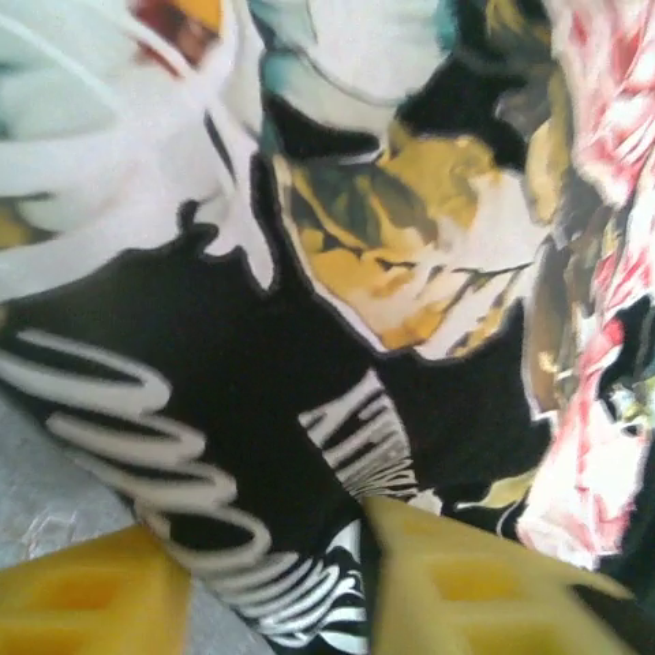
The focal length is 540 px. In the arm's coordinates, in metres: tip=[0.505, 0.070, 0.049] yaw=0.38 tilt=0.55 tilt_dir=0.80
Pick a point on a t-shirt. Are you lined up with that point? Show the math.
T-shirt: at (246, 355)
Going straight down, the gripper lands at: (273, 527)
Offset right in the image ≈ -0.015 m
Offset up in the image ≈ 0.039 m
Image right, in the arm's axes = (cos(yaw), sin(yaw)) = (cos(0.38), sin(0.38)) = (0.929, 0.371)
Image up, in the arm's axes = (-sin(yaw), cos(yaw)) = (-0.371, 0.929)
Move = offset right * image right + offset up * image up = -0.015 * (0.929, 0.371) + 0.039 * (-0.371, 0.929) = (-0.028, 0.031) m
Goal = tip + move = (0.505, 0.070) + (-0.028, 0.031) = (0.477, 0.101) m
Distance to move = sqrt((-0.028)^2 + 0.031^2) = 0.042 m
Lined up (within 0.02 m)? 0.042 >= 0.02, so no
